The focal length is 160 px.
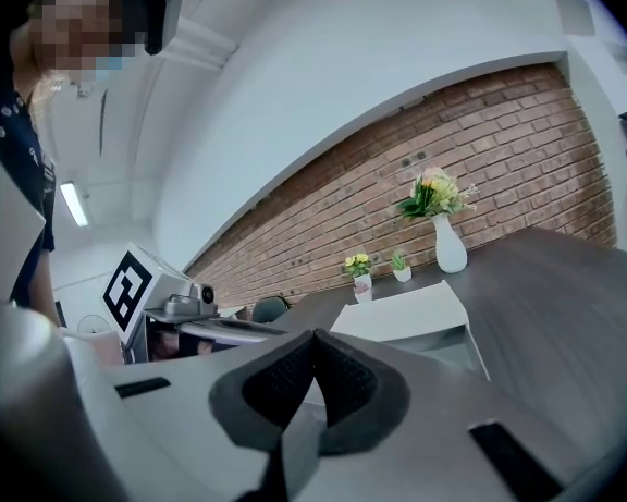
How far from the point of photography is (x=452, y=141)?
1.506ft

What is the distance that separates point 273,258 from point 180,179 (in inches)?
53.82

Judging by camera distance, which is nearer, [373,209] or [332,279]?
[373,209]

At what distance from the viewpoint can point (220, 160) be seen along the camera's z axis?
968mm

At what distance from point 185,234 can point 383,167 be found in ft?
6.082

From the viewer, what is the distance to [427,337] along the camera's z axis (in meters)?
0.216

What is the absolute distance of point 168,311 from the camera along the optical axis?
10.8 cm

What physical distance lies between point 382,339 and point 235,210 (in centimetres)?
104.4

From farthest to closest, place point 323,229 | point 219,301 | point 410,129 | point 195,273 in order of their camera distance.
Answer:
1. point 195,273
2. point 219,301
3. point 323,229
4. point 410,129

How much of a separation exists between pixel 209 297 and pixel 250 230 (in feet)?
3.411

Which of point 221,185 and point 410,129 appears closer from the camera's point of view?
point 410,129

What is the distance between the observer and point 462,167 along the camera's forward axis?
0.468 meters

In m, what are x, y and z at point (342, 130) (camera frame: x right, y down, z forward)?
(0.117, -0.499, 0.582)

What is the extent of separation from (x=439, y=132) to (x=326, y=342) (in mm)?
825

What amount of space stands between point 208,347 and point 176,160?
82.40 inches

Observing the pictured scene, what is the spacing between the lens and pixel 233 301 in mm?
1494

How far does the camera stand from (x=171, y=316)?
10.6cm

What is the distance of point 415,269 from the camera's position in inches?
24.67

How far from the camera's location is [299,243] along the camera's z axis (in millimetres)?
935

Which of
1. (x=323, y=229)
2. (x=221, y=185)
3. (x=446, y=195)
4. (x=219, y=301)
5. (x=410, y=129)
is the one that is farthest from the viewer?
(x=219, y=301)

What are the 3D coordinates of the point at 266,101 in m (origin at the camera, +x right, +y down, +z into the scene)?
(-0.263, -0.813, 0.696)

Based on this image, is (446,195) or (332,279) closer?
(446,195)

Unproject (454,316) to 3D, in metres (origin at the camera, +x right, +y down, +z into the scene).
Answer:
(0.211, 0.100, 0.193)
